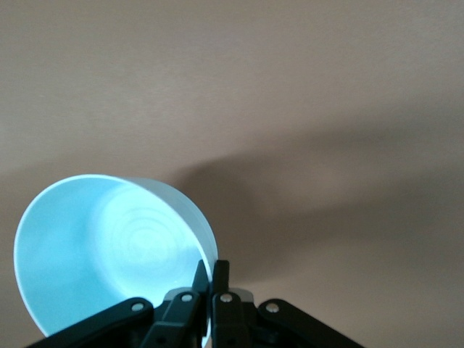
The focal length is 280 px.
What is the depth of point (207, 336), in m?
0.132
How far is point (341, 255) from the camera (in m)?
0.249
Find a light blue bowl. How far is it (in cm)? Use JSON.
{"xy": [102, 241], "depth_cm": 18.7}
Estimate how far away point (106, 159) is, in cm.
25.9
